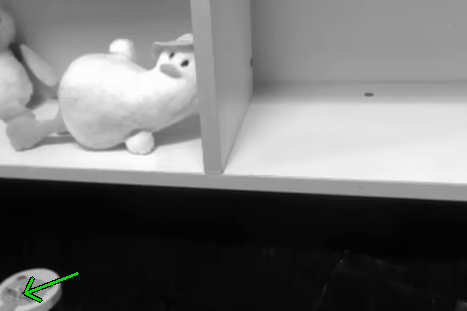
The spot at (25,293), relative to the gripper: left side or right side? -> left
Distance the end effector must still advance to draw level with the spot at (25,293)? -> 177 millimetres
